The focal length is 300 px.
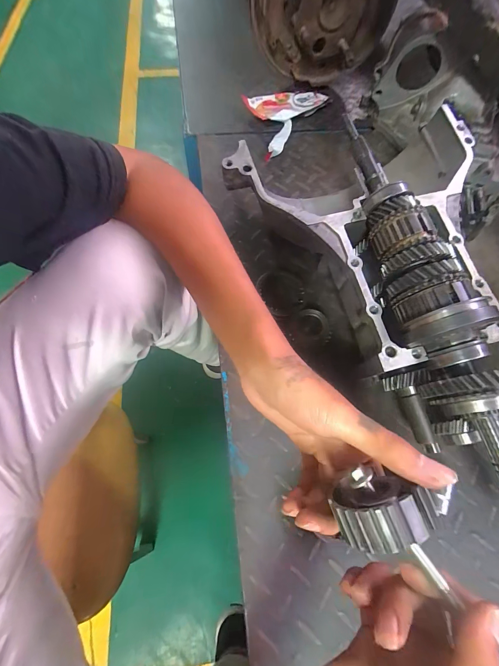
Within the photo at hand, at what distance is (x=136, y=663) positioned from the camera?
720mm

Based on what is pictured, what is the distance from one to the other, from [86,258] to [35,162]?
0.089m

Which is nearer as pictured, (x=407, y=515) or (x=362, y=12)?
(x=407, y=515)

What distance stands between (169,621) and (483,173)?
1.130m

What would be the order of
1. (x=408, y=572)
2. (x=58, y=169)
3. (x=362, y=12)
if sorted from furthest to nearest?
(x=362, y=12)
(x=58, y=169)
(x=408, y=572)

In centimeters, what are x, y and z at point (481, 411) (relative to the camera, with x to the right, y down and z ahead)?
(19.6, 6.6, 24.9)

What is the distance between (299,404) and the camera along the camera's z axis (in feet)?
0.642

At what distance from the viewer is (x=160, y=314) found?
0.371 meters

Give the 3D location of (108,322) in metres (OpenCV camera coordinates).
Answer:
(-0.153, -0.012, 0.321)

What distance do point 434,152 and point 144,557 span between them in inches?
42.89

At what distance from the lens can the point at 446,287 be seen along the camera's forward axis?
0.261 metres

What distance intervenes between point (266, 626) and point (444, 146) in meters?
0.561

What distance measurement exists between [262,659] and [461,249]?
43.2 cm

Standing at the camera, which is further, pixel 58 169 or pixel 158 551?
pixel 158 551

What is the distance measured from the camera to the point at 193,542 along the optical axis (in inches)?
33.02

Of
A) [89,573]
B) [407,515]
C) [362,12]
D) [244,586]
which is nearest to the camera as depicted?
[407,515]

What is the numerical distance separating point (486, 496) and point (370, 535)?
0.856 ft

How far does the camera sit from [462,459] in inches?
13.25

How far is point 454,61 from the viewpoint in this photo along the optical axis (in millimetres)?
476

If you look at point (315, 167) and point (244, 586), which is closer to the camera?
point (244, 586)

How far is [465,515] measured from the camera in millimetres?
312

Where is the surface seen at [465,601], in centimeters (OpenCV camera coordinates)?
(12.2, 15.1, 16.6)

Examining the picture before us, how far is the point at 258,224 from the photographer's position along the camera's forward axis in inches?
18.18
